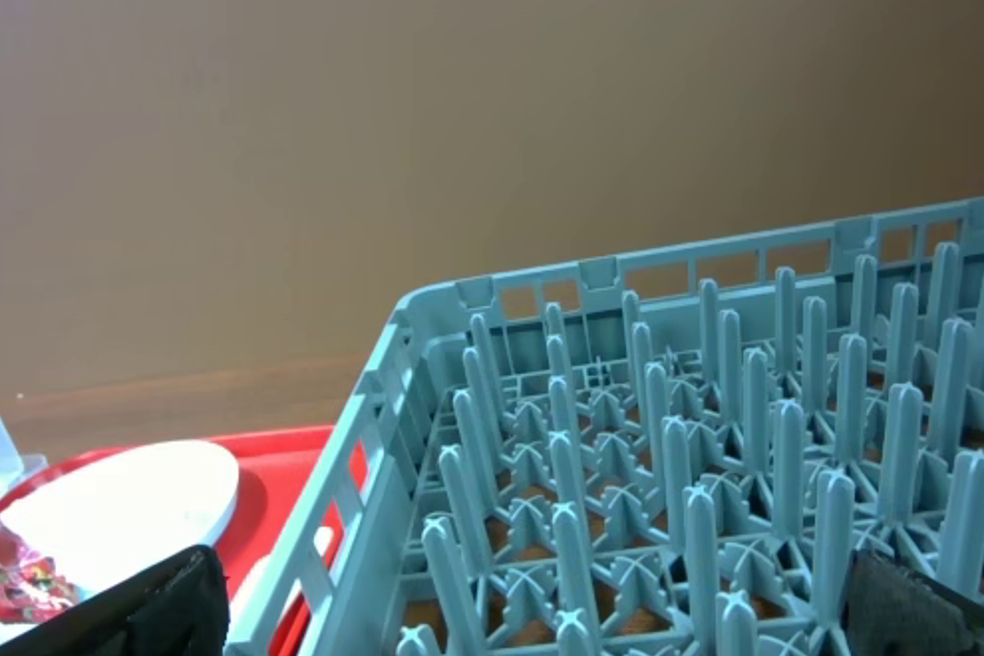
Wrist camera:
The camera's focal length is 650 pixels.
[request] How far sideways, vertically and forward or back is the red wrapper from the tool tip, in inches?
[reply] Go 11.1 inches to the left, 7.8 inches down and 7.4 inches forward.
